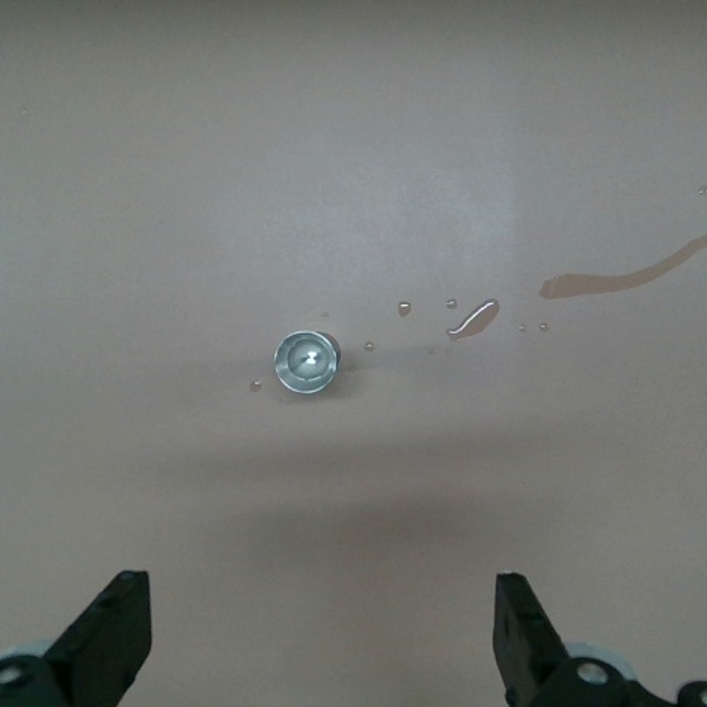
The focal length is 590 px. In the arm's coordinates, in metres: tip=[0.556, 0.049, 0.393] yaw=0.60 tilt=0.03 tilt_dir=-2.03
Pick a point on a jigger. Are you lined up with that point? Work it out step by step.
Jigger: at (305, 364)
Where the gripper would land: (364, 383)
Error right in the image ≈ -0.056 m
Error up in the image ≈ 0.021 m
Image right, in the arm's axes = (cos(yaw), sin(yaw)) = (cos(0.60), sin(0.60)) = (0.825, 0.565)
Image up, in the arm's axes = (-sin(yaw), cos(yaw)) = (-0.565, 0.825)
Move = error right × image right + error up × image up = -0.056 × (0.825, 0.565) + 0.021 × (-0.565, 0.825) = (-0.058, -0.014) m
Target = tip + move = (0.556, 0.049) + (-0.058, -0.014) = (0.498, 0.035) m
Length of the move = √((-0.058)² + (-0.014)²) = 0.060 m
Lined up (within 0.02 m)? 0.060 ≥ 0.02, so no
